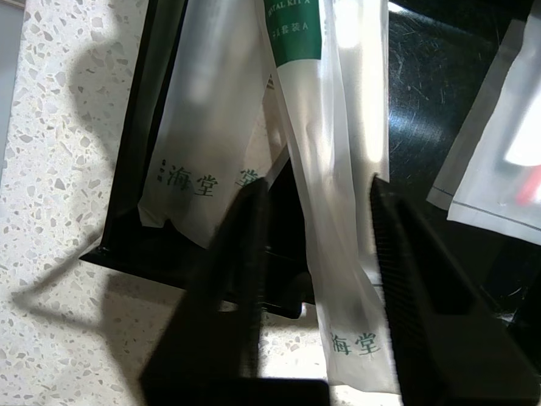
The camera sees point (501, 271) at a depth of 18.9 cm.
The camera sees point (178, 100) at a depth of 15.7 cm.
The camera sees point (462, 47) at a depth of 16.5 cm.
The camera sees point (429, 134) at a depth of 17.6 cm.
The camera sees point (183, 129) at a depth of 15.7 cm.
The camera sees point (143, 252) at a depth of 15.6 cm.
